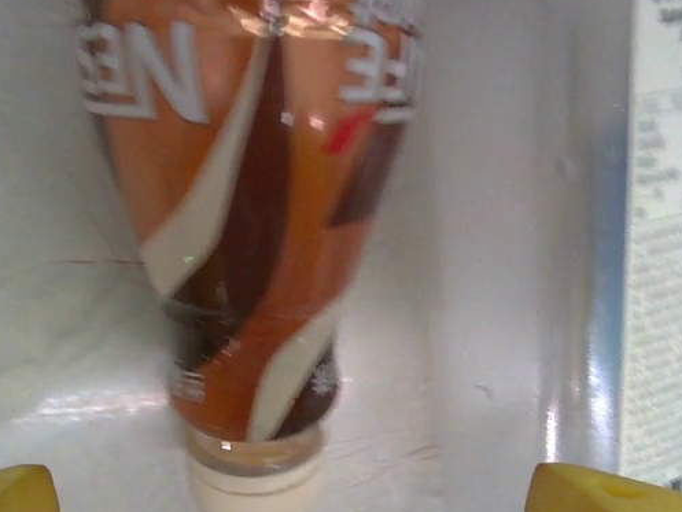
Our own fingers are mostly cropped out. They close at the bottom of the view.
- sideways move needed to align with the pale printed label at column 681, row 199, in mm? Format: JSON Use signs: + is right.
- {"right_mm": 72}
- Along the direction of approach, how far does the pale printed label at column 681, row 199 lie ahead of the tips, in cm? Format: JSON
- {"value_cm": 2.8}
